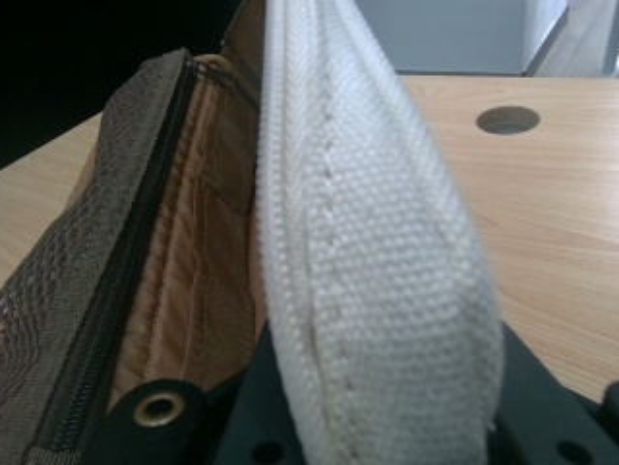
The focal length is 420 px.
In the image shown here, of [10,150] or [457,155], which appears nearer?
[457,155]

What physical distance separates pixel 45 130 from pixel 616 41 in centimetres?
176.5

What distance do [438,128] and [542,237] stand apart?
0.15 m

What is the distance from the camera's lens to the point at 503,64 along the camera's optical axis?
1.65 meters

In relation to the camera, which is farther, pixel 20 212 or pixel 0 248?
pixel 20 212

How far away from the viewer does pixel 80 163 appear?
19.56 inches

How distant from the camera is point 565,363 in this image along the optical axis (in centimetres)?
18.5

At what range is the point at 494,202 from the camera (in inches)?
10.87

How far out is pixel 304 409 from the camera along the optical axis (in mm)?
61

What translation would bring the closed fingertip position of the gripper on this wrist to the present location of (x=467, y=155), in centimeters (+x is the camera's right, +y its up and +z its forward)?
(11.0, 6.8, 21.1)

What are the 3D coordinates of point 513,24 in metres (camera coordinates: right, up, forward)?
(0.773, 0.786, 1.553)

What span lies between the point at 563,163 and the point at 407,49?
1702 mm

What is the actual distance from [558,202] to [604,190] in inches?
1.17

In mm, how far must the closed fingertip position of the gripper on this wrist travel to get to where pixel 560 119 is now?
305

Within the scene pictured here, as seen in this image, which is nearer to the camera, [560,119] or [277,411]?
[277,411]

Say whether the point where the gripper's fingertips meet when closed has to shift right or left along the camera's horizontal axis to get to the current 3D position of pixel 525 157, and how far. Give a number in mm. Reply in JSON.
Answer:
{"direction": "right", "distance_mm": 147}

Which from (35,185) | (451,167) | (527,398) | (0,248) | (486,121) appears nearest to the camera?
(527,398)

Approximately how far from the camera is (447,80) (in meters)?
0.43

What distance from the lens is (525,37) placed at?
156.0cm

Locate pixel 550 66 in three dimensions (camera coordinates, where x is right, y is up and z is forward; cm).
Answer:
(99.5, 68.3, 169.0)

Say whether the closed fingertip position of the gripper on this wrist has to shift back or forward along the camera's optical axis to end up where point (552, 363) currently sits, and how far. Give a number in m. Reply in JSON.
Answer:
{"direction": "forward", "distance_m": 0.075}

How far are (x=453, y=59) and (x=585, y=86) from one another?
1540 mm

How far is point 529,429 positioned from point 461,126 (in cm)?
34.0

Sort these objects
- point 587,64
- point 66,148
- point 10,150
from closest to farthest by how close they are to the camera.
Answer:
point 66,148
point 10,150
point 587,64

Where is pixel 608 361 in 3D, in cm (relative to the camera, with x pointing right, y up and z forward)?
(13.3, -5.7, 18.1)

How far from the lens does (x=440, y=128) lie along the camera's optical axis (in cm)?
36.1

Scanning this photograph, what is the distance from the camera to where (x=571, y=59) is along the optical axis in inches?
67.11
